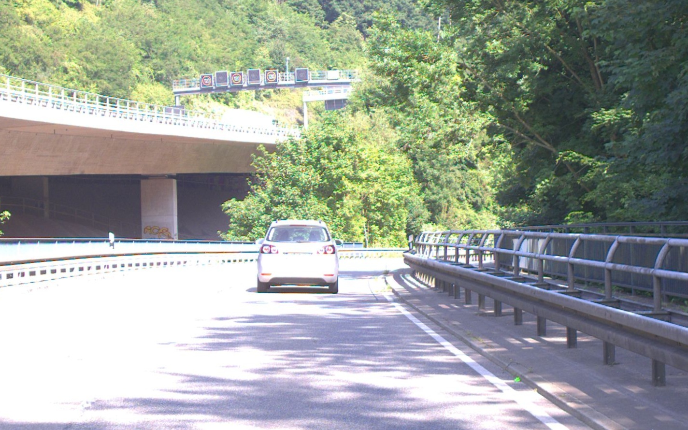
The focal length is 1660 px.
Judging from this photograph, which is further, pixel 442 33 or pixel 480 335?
pixel 442 33

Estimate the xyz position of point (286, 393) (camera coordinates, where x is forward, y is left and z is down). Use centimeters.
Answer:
(1417, 49, 152)

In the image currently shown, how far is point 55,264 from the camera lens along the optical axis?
1510 inches

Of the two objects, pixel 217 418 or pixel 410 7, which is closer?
pixel 217 418

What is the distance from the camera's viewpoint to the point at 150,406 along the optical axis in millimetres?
13089

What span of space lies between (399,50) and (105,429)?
113 ft

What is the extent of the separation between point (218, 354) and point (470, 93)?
87.8 feet

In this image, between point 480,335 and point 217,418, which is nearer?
point 217,418

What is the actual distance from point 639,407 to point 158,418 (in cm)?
362

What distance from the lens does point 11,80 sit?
6755cm

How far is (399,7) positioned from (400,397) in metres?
32.8

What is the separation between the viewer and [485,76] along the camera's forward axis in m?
46.6

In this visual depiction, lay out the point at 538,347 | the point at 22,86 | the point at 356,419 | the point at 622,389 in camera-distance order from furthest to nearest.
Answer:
the point at 22,86 > the point at 538,347 > the point at 622,389 > the point at 356,419

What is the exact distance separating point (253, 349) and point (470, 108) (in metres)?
26.7

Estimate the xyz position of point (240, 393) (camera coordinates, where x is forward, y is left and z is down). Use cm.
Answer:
(1406, 88, 151)

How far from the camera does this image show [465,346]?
19.2 metres

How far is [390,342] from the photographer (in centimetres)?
2004

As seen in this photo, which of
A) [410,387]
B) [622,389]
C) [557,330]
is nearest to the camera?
[622,389]

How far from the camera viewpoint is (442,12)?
150 feet

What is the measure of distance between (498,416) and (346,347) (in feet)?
21.7

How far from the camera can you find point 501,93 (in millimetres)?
45923

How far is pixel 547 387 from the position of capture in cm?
1411

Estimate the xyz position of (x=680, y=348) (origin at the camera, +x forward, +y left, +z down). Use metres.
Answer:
(11.84, -2.39, 0.94)
